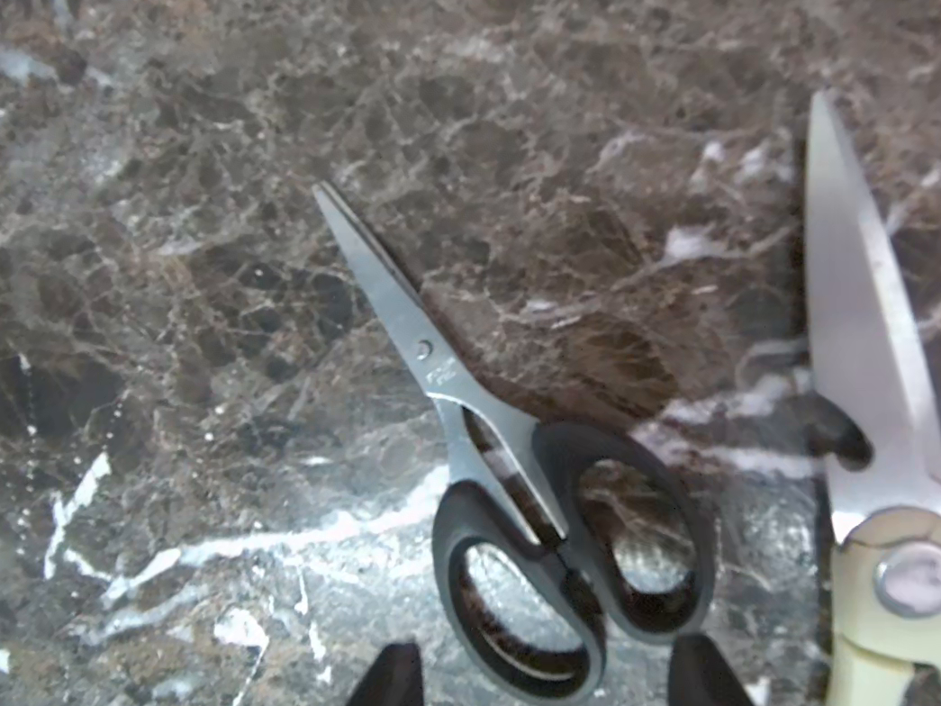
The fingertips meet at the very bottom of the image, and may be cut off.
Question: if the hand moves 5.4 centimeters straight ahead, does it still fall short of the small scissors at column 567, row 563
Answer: No

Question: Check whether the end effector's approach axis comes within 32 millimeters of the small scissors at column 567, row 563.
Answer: Yes

